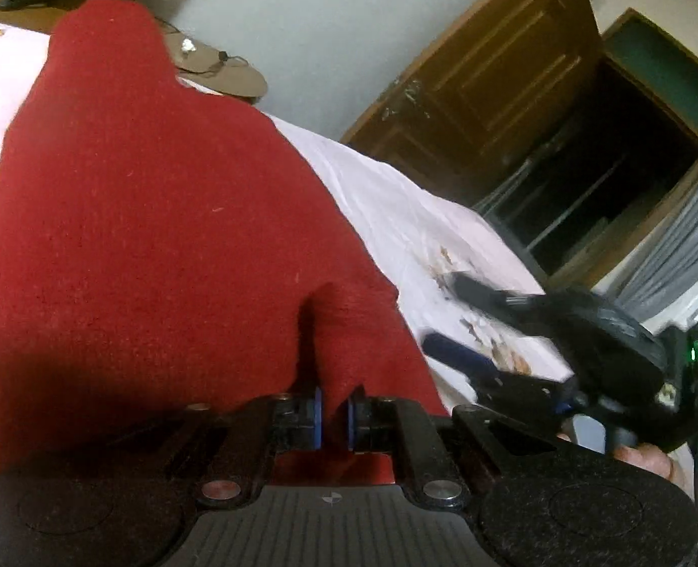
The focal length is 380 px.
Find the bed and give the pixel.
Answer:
[382,185]

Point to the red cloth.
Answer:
(141, 225)

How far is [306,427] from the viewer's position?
0.318 ft

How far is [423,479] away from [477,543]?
1.8 centimetres

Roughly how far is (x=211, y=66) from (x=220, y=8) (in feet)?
0.866

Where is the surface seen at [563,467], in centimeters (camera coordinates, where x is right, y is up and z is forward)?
(4.5, -3.8, 6.3)

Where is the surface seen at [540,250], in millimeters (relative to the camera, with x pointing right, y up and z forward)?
(1554, 275, 2781)

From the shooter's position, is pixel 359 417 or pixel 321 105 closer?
pixel 359 417

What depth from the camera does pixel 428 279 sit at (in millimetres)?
443

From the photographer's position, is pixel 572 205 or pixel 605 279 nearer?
pixel 605 279

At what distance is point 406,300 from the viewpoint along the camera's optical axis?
1.148ft

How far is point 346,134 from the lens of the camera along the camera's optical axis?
125.4cm

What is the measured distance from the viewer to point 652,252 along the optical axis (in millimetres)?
963

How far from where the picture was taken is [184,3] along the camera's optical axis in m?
0.710

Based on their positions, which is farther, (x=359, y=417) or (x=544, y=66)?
(x=544, y=66)

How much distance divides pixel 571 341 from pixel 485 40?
1305 millimetres

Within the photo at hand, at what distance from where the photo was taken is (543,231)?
2748 mm

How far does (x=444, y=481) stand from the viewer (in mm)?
63

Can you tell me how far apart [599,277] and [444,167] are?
804mm
